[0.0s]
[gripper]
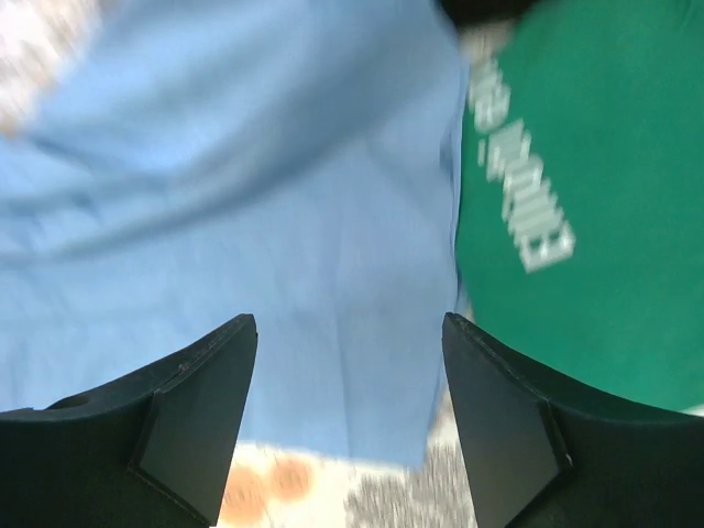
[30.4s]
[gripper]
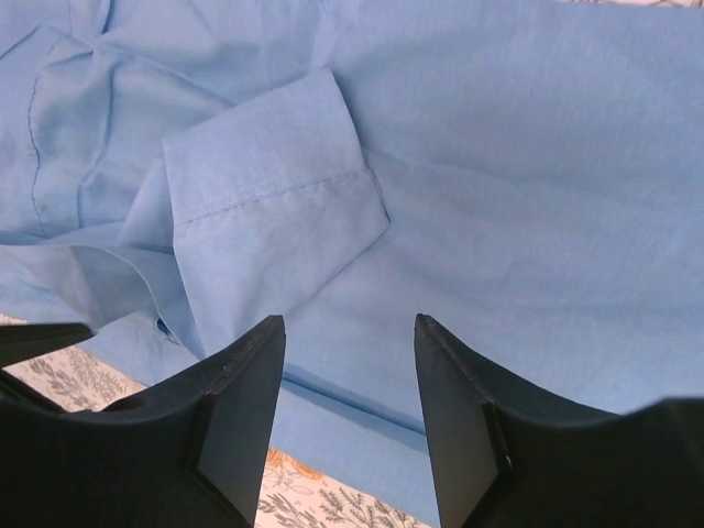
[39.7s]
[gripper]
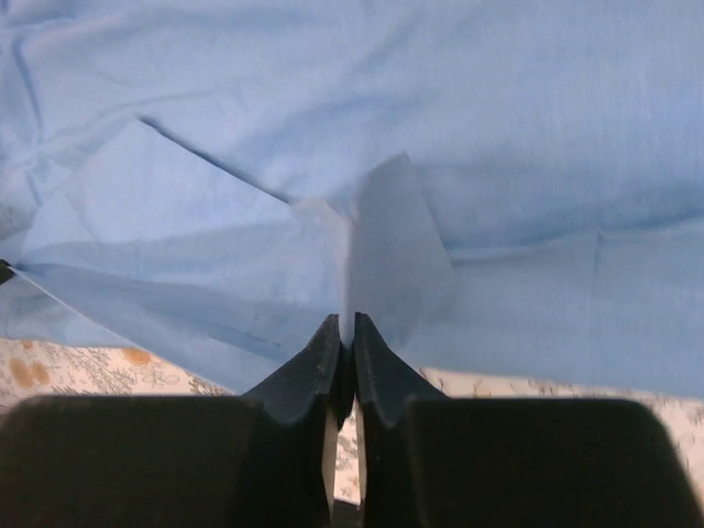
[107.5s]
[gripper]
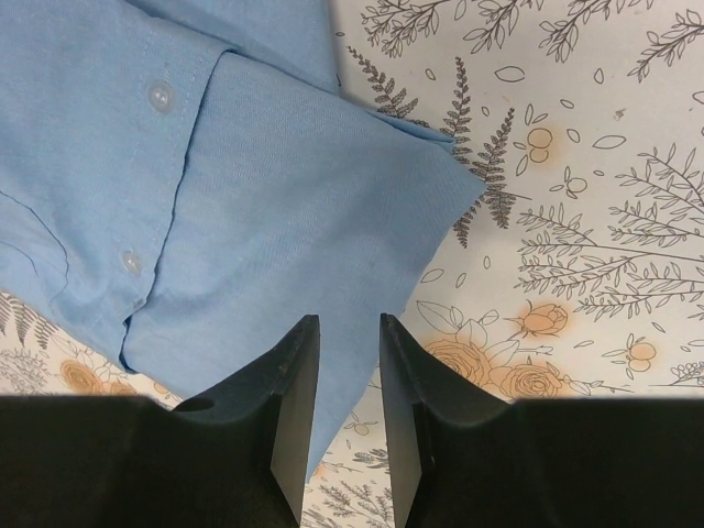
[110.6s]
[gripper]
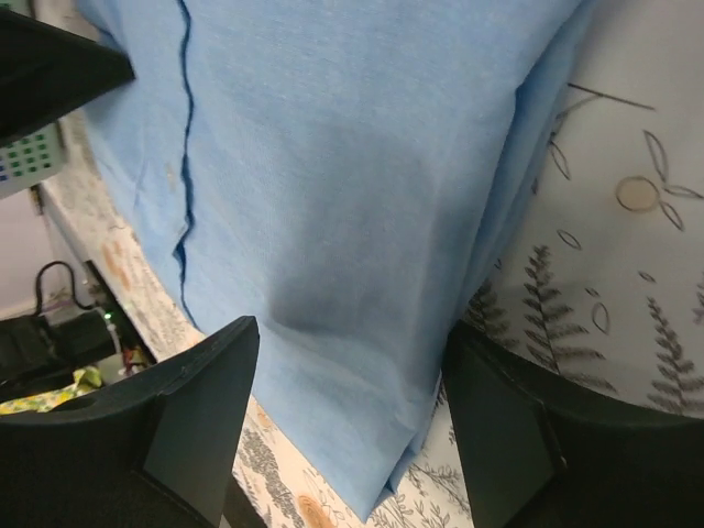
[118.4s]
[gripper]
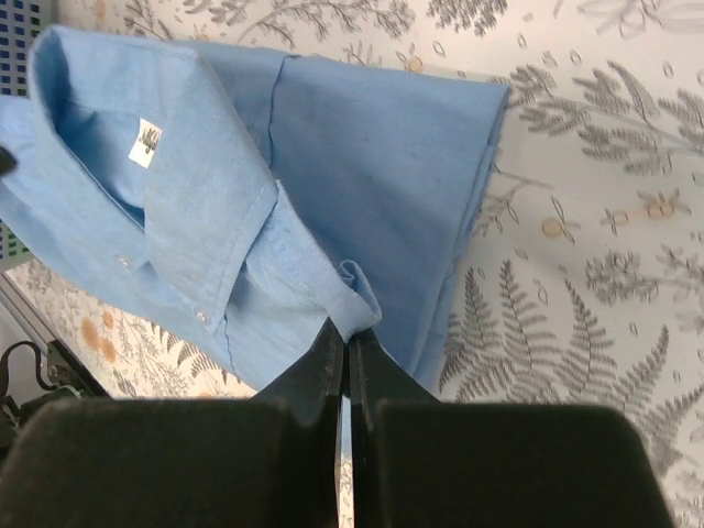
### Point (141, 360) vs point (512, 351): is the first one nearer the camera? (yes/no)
no

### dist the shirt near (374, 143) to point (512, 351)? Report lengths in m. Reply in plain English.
Straight line: 0.134 metres.

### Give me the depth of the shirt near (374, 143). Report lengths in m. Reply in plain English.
Around 0.239 metres.

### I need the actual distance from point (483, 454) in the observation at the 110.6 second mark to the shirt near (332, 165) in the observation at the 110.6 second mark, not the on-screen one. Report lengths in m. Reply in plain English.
roughly 0.099 metres

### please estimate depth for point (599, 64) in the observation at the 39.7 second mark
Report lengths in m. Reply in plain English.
0.192 metres.

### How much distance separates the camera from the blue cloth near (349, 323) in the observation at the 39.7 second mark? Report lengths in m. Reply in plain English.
Somewhere near 0.131 metres.

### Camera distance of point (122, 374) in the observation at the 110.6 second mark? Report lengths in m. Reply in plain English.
That's 0.559 metres.

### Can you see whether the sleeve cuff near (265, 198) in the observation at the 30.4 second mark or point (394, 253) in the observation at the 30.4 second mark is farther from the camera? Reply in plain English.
That's point (394, 253) in the observation at the 30.4 second mark.

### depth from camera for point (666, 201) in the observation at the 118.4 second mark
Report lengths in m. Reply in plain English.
0.175 metres.

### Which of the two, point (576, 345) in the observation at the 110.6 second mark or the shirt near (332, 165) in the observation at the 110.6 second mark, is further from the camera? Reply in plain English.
The farther one is the shirt near (332, 165) in the observation at the 110.6 second mark.

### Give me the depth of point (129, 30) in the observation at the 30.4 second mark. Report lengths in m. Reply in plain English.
Somewhere near 0.290 metres.

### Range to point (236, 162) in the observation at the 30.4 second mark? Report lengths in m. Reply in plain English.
Its depth is about 0.235 metres.

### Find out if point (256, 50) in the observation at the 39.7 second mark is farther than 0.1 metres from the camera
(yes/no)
yes

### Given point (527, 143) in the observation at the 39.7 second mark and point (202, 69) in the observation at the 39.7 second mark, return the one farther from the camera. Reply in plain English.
Point (202, 69) in the observation at the 39.7 second mark is more distant.

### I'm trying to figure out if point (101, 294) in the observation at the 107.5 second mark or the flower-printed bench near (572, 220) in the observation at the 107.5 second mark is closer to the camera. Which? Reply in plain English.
The closer one is the flower-printed bench near (572, 220) in the observation at the 107.5 second mark.

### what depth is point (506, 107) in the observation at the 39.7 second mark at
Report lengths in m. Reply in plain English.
I'd estimate 0.213 metres.

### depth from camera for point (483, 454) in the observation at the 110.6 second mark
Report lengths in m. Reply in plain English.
I'd estimate 0.102 metres.

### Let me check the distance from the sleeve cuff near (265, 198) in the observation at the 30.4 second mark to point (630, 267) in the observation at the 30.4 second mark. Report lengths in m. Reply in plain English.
The distance is about 0.194 metres.

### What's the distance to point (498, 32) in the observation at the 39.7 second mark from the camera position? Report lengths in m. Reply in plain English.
It's about 0.205 metres away.

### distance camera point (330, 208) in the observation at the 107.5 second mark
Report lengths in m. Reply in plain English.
Depth: 0.174 metres.

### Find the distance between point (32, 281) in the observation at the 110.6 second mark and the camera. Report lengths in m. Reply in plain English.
It's about 0.774 metres away.

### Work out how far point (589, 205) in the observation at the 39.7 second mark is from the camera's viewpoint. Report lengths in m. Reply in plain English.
Around 0.210 metres.

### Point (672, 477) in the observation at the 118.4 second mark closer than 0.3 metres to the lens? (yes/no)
yes

